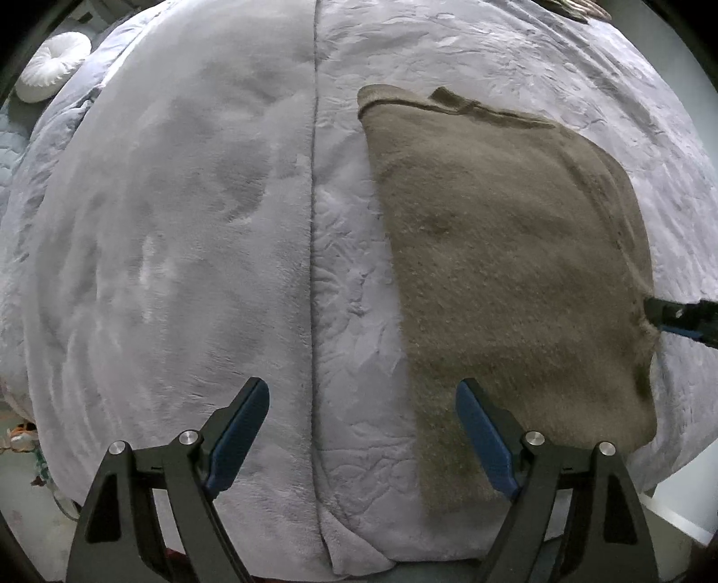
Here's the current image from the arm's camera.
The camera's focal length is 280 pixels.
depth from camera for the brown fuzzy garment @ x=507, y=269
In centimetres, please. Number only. 13.6
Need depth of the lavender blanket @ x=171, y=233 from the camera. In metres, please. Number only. 0.178
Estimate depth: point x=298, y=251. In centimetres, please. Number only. 18.5
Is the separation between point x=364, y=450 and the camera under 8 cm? No.
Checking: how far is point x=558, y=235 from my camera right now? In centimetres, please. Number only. 13.7
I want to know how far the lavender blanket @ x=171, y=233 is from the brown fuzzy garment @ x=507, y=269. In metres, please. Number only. 0.237
